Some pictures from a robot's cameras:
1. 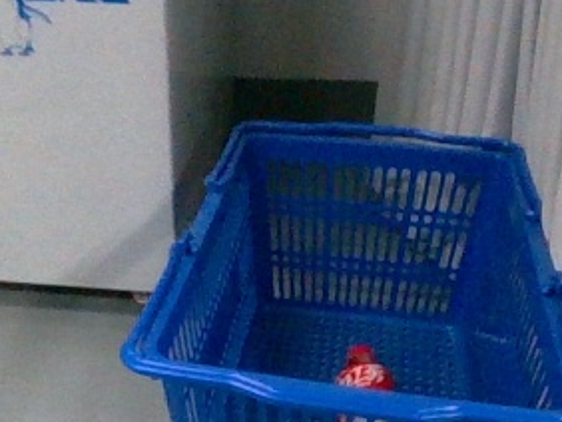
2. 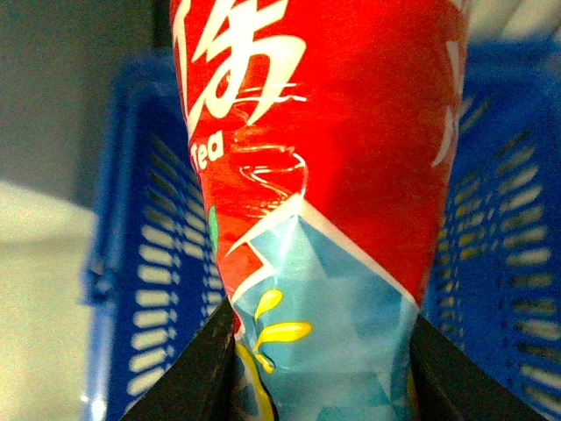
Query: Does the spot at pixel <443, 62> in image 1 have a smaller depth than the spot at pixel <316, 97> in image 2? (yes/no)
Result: No.
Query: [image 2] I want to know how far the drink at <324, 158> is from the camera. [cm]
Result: Approximately 6.1 centimeters.
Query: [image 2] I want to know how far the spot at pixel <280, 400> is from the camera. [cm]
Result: Approximately 6.3 centimeters.
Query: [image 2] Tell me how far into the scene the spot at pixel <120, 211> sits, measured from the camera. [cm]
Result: Approximately 24.5 centimeters.
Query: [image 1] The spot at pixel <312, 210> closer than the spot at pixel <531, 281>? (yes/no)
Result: No.
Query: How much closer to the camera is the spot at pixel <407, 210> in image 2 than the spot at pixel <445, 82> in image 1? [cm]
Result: 88.1 centimeters.
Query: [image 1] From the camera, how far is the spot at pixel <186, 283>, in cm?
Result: Approximately 66.3 centimeters.
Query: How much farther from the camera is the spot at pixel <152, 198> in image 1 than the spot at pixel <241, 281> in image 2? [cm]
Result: 79.5 centimeters.
